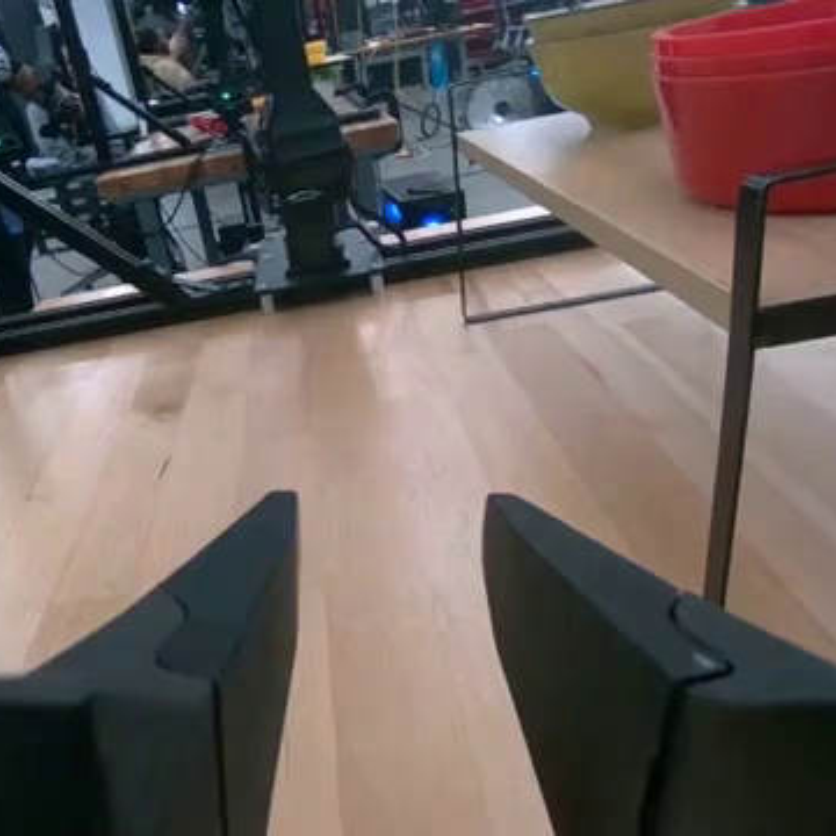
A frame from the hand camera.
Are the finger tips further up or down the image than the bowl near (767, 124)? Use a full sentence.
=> In the image, the finger tips appear further down.
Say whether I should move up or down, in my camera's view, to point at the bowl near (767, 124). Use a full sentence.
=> In the gripper's camera frame, the direction toward the bowl near (767, 124) is up.
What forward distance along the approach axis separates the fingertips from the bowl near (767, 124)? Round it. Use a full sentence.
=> To be level with the bowl near (767, 124), the gripper must still advance 6 inches.
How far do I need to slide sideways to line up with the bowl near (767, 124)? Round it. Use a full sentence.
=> The side offset from the fingertips to the bowl near (767, 124) works out to 5 inches to the right.
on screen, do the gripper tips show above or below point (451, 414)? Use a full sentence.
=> The gripper tips appear below point (451, 414) in the picture.
